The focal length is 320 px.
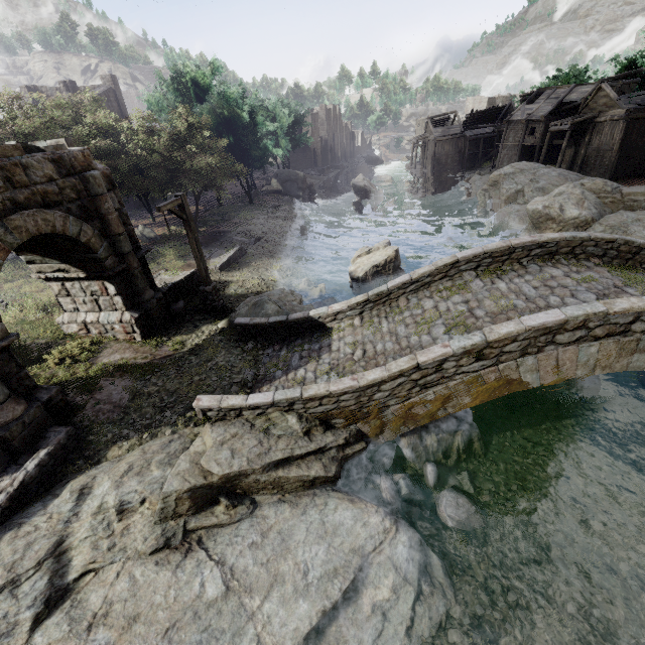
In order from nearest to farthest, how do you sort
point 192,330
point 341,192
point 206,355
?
1. point 206,355
2. point 192,330
3. point 341,192

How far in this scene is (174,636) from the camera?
5.42 metres

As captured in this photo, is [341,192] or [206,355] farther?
[341,192]

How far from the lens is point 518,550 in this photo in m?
7.17

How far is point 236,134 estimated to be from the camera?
31141 millimetres

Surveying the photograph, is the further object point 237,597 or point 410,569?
point 410,569

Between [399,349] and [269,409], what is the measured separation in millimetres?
3739

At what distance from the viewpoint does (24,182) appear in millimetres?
7980

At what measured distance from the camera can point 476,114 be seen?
195ft

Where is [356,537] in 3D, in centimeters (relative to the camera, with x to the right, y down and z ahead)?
(68, 436, 653)

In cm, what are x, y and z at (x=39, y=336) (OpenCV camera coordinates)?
(-1048, 50, 1196)

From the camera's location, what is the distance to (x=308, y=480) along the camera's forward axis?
23.4ft

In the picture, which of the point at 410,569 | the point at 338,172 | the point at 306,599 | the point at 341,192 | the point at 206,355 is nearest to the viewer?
the point at 306,599

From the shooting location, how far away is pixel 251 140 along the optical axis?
31828 mm

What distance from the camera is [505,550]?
7.18 m

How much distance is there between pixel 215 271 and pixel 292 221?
571 inches

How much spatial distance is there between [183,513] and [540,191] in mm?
34550

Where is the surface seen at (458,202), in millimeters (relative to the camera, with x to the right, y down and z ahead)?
(16471, -14634, 39188)

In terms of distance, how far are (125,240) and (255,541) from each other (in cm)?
996

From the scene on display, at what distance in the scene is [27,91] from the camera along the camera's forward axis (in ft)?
119

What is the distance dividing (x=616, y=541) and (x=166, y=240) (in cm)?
2597

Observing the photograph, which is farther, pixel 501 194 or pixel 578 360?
pixel 501 194

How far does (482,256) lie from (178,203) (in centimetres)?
1009
